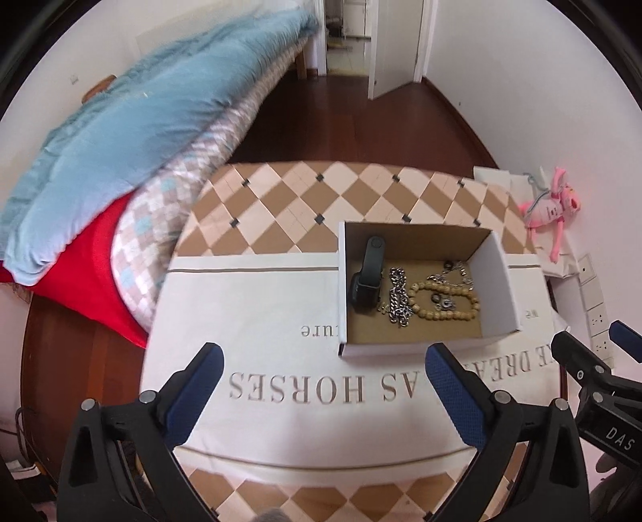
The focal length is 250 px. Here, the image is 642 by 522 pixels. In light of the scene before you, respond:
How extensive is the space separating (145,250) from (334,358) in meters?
0.32

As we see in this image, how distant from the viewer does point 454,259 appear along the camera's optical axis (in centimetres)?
28.9

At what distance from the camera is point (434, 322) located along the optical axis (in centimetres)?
25.8

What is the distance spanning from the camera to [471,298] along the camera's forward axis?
265 millimetres

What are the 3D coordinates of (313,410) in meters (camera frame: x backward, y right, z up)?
(-0.223, -0.010, -0.140)

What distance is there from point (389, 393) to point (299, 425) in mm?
97

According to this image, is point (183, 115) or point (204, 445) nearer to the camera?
point (204, 445)

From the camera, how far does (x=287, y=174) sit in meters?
0.37

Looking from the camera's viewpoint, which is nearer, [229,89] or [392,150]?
[229,89]

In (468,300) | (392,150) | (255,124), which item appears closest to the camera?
(468,300)

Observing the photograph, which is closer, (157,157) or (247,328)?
(247,328)

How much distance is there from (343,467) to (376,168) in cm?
41.9

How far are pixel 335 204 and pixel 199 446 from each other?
1.175 feet

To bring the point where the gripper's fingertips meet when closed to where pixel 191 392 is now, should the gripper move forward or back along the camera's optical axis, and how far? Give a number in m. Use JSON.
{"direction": "back", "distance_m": 0.054}

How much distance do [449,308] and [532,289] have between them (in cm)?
16.6

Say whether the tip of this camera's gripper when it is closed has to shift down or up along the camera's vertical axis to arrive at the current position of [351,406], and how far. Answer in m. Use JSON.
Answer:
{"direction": "down", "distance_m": 0.100}

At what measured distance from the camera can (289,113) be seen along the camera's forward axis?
1.30 metres

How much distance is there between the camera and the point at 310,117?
1266mm

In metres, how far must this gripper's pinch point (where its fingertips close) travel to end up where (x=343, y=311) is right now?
0.07

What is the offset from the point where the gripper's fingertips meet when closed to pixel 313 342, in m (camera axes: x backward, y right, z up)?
(-0.126, -0.009, -0.039)

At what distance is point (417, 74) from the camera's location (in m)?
1.56

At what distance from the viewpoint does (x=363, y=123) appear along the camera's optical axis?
1.22m

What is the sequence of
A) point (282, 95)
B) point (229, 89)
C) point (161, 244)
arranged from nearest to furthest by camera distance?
point (161, 244)
point (229, 89)
point (282, 95)

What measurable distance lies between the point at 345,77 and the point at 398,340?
88.57 inches

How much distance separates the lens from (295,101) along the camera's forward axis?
1.39 metres

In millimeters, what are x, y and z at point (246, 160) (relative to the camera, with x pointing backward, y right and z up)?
(-1089, -380, 554)

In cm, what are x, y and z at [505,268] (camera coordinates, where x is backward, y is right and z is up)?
(-20.8, 19.3, 0.5)
